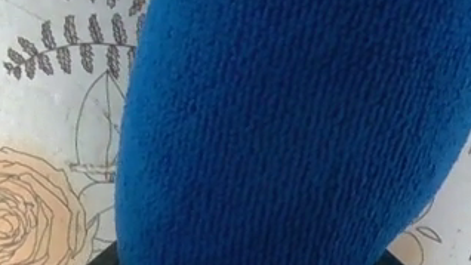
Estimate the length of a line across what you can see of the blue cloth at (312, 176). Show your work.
Physical size ≈ 5.1 cm
Edges: (124, 123), (422, 207)
Apparent size = √((422 - 124)² + (207 - 123)²) = 310 px
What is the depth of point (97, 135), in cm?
14.8
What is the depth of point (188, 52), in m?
0.096
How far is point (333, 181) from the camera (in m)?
0.098
